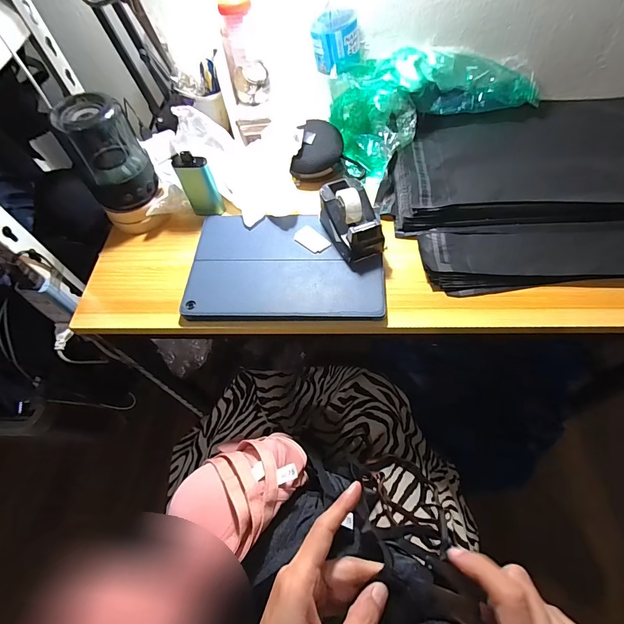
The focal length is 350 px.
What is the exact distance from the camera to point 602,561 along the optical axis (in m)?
0.797

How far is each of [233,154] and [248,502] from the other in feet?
1.511

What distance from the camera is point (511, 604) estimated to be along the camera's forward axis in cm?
19.8

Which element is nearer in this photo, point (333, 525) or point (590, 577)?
point (333, 525)

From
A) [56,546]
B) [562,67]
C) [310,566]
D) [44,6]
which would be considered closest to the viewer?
[310,566]

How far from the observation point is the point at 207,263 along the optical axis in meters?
0.449

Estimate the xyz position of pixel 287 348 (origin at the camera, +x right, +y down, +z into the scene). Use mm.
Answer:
(-77, 115, 1099)

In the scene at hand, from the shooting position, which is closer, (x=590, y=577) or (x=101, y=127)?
(x=101, y=127)

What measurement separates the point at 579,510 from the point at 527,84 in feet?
3.069

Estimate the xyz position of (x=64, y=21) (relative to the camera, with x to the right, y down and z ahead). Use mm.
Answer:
(-340, -399, 483)

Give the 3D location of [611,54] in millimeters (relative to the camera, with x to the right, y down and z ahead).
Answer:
(426, -367, 500)

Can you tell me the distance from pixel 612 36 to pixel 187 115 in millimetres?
592

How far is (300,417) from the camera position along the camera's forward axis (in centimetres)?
57.9

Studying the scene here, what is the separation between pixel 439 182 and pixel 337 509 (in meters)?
0.420

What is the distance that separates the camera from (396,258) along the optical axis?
1.450ft

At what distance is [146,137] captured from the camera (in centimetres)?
50.3

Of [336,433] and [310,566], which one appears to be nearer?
[310,566]

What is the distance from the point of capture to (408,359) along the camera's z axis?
79.6cm

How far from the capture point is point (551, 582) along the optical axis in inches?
33.17

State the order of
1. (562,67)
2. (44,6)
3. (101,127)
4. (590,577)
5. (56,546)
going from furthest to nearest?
(56,546), (590,577), (562,67), (44,6), (101,127)

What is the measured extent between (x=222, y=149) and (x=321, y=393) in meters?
0.427

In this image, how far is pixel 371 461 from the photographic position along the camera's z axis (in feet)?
1.551

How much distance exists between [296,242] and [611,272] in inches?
14.64
